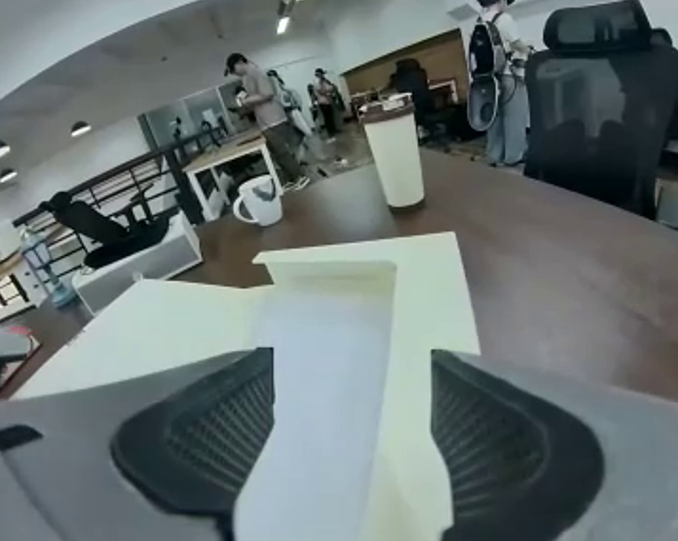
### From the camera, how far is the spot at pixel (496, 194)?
The camera is 42.5 cm from the spot at pixel (496, 194).

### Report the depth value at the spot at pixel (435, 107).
Estimated at 290.0 cm.

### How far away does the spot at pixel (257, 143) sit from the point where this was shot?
The spot at pixel (257, 143) sits about 231.2 cm away.

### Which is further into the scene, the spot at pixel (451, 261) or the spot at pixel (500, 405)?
It's the spot at pixel (451, 261).

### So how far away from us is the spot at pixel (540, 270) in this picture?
Looks like 27.4 cm.

